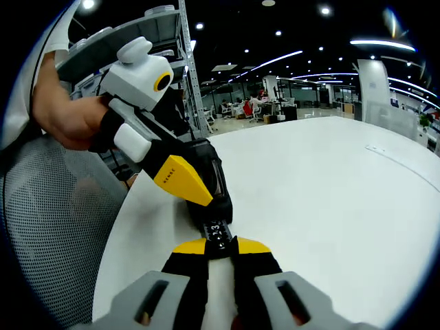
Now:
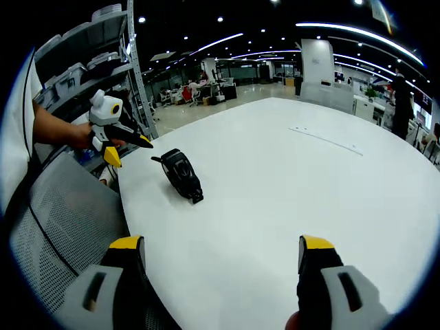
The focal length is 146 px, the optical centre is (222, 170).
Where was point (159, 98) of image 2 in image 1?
[220, 110]
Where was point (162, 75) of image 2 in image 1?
[224, 88]
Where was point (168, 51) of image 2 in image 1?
[229, 63]
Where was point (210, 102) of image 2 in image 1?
[270, 120]
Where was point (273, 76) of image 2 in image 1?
[333, 101]
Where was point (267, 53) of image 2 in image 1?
[326, 76]
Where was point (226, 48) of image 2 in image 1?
[287, 66]
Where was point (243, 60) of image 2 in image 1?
[303, 81]
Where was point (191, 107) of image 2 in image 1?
[251, 123]
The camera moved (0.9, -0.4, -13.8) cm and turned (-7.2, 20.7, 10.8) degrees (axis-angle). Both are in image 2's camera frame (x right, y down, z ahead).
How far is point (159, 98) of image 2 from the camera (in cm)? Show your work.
Same point in image 1: (220, 110)
Lens distortion: too large to triangulate
Depth by eye ≈ 533.4 cm
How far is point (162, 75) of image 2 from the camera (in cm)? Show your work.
Same point in image 1: (224, 88)
Lens distortion: too large to triangulate
Depth by eye ≈ 488.1 cm
